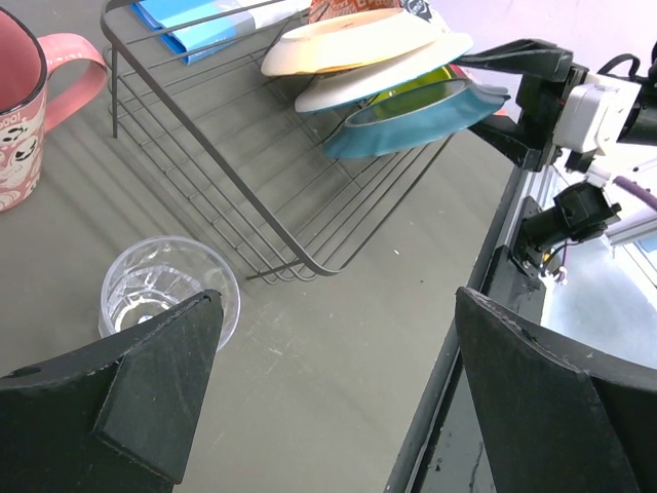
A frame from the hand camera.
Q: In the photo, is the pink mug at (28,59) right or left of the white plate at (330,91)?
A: Left
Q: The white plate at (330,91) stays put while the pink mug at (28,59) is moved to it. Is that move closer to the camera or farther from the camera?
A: Farther
